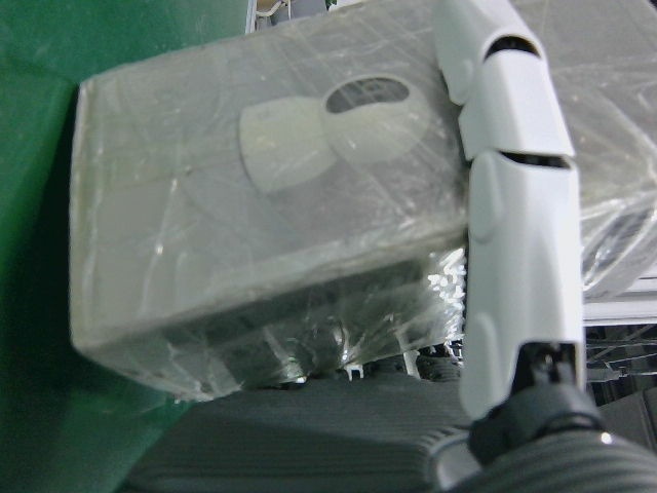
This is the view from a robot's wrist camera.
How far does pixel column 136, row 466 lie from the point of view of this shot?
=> 8.0 cm.
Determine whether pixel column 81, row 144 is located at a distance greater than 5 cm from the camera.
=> Yes.
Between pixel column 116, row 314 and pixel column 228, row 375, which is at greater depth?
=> Pixel column 228, row 375.
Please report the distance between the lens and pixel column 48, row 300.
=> 12.3 cm.
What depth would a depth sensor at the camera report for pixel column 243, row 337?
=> 10.4 cm.
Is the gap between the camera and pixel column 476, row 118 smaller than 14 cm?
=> Yes.
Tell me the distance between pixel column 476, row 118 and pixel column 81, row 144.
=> 9.2 cm.
